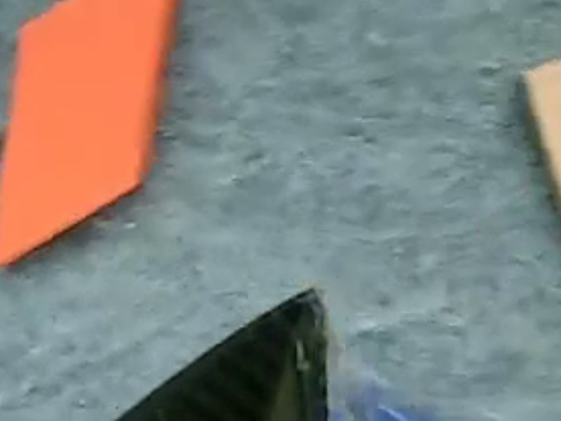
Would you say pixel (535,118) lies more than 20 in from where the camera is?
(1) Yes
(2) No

2

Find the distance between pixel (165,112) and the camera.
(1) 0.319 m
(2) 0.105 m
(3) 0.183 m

3

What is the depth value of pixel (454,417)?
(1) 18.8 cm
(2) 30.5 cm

1

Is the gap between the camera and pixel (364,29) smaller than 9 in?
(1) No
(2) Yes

2

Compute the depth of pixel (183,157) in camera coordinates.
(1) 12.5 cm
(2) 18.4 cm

2

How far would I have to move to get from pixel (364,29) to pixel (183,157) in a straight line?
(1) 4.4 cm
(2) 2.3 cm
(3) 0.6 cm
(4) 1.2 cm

1

